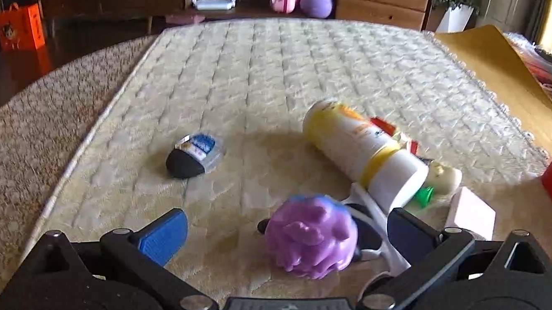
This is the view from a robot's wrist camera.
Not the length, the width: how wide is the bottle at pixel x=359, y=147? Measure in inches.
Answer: 1.8
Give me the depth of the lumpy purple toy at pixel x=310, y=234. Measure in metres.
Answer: 0.156
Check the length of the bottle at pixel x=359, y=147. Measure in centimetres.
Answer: 11.0
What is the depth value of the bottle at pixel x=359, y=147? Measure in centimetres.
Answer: 22.7
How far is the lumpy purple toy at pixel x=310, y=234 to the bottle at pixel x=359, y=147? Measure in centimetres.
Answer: 9.3
